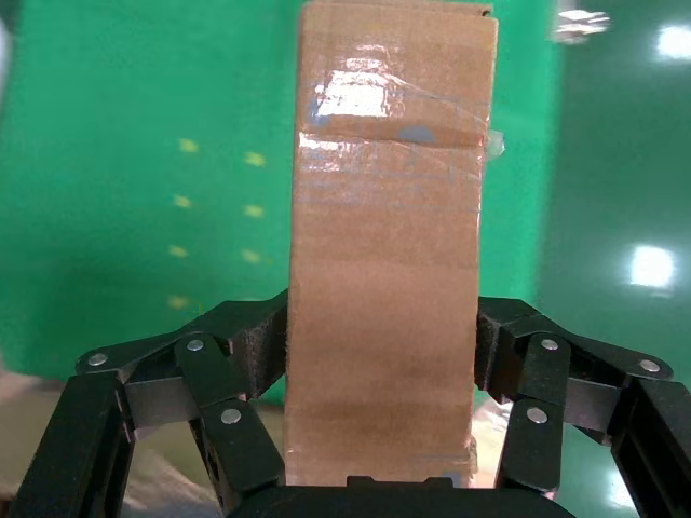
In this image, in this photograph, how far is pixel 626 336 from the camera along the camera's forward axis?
56.2cm

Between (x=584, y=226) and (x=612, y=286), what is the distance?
0.081 meters

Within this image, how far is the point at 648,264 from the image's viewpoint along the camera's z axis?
567 millimetres

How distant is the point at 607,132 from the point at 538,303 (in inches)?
8.85

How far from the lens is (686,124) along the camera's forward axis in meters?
0.576

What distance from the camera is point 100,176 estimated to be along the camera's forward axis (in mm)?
475

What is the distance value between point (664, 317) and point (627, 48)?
0.332m

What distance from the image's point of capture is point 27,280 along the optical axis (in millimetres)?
466

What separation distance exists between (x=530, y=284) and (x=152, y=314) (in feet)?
1.368

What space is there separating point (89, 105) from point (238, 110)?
14.7 centimetres

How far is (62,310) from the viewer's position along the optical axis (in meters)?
0.470

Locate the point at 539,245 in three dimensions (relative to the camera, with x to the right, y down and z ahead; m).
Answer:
(0.226, -0.016, 0.548)

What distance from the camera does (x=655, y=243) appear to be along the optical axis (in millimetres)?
569

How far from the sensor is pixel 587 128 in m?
0.560

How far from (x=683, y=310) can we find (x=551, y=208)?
0.215 metres

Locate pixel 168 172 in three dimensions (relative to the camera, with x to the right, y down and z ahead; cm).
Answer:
(-18.1, -8.9, 48.5)

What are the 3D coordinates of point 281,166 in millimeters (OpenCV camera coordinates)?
(-68, -98, 503)

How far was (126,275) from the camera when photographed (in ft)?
1.569
